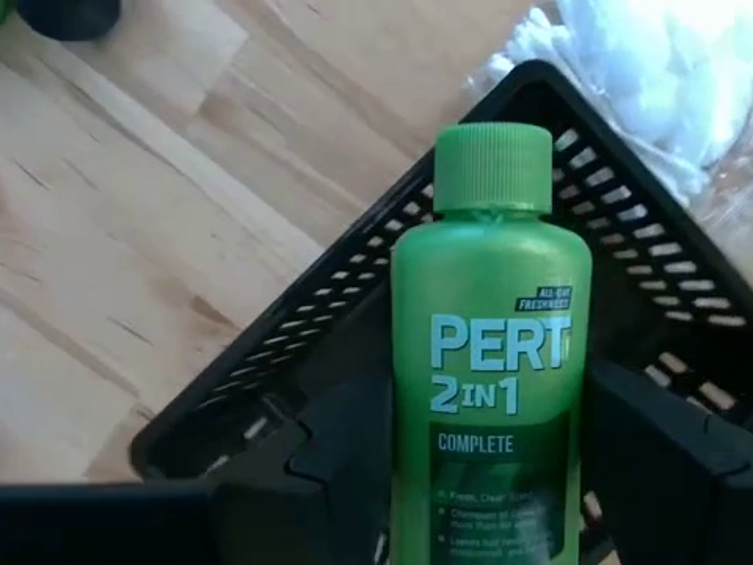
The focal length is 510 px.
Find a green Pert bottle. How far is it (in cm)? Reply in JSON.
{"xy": [490, 267], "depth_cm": 8.2}
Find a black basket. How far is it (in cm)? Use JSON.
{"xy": [686, 327], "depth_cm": 16.8}
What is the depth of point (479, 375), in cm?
8.3
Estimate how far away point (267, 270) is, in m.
0.185
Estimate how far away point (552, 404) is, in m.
0.086
